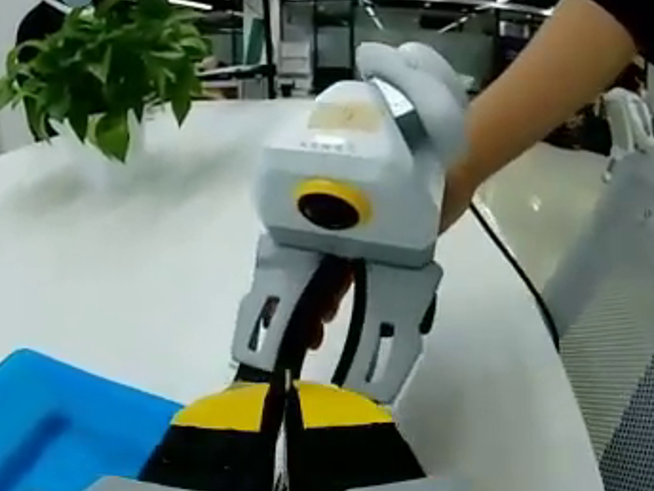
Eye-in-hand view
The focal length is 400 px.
Nearer to camera: the spot at (597, 145), or the spot at (356, 408)? Use a full sentence.
Out of the spot at (597, 145) and the spot at (356, 408), closest to the camera is the spot at (356, 408).

From where this photo was taken, how far away is the spot at (573, 137)? Roughly is fine. Use a full sentence.
The distance from the camera to the spot at (573, 137) comes out to 4.5 m.

How far away does the spot at (116, 295) sit from the point where this was shot? Roughly is fine. Use a full sentence.
From the lens, the spot at (116, 295) is about 0.3 m away.

So how far away from us is the spot at (248, 269) in this picture? Roughly is fine. Use a full sentence.
The distance between the lens and the spot at (248, 269) is 0.4 m.

What's the range from the camera to the spot at (415, 27)? Roughly is fine. Use a full sentence.
The spot at (415, 27) lies at roughly 4.9 m from the camera.

